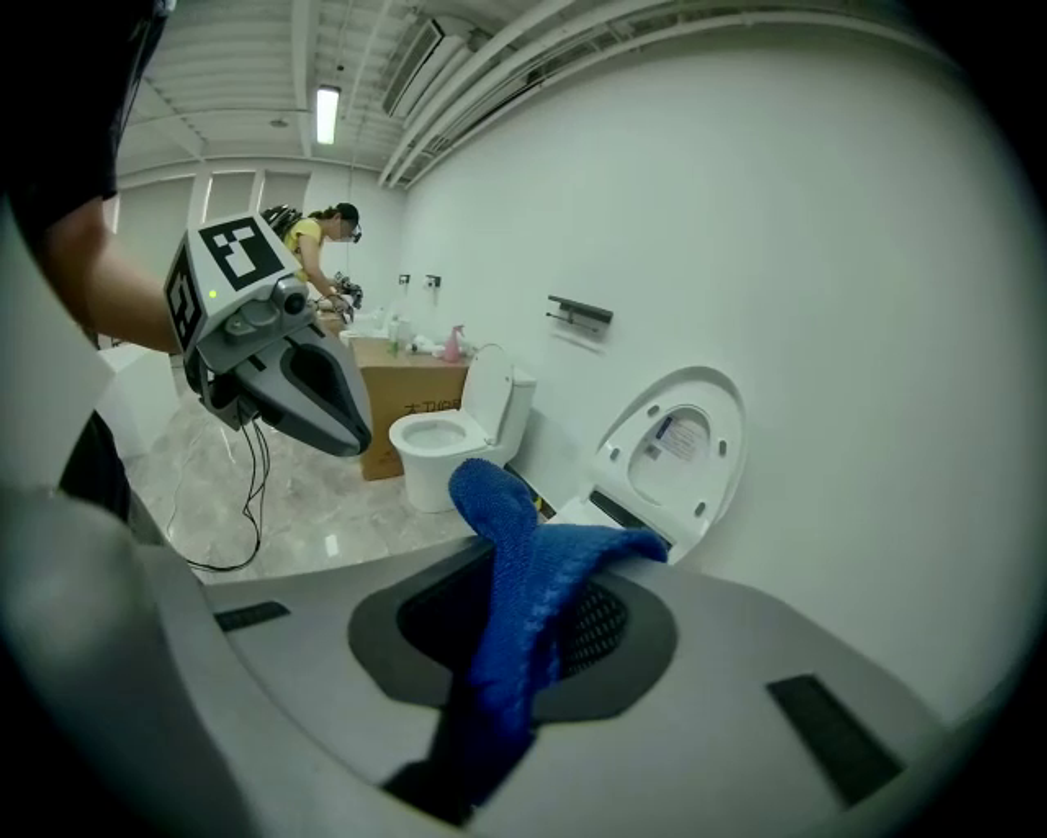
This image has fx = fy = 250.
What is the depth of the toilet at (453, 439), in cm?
116.6
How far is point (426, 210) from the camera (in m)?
2.483
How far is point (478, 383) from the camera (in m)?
1.237
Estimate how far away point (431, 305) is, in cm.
234.7
